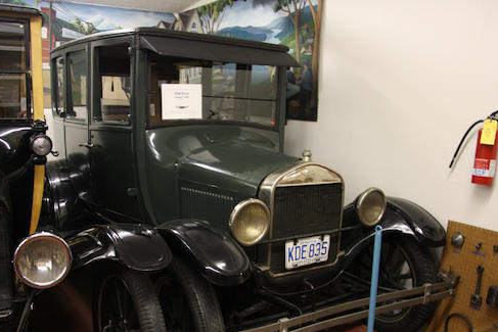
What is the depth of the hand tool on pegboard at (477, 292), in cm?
292.0
